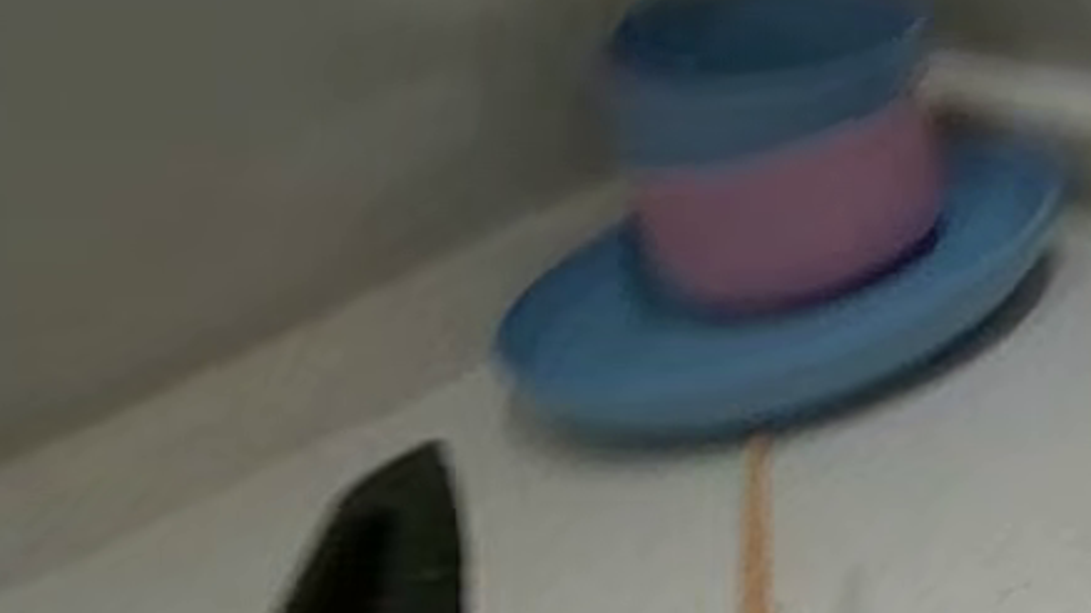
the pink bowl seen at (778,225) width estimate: 4.5cm.
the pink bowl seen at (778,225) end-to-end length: 9.3cm.
